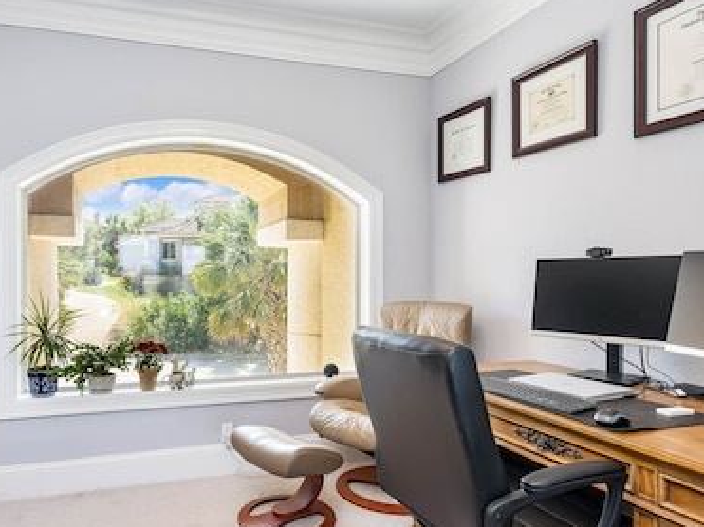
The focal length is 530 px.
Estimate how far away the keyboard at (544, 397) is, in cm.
180.7
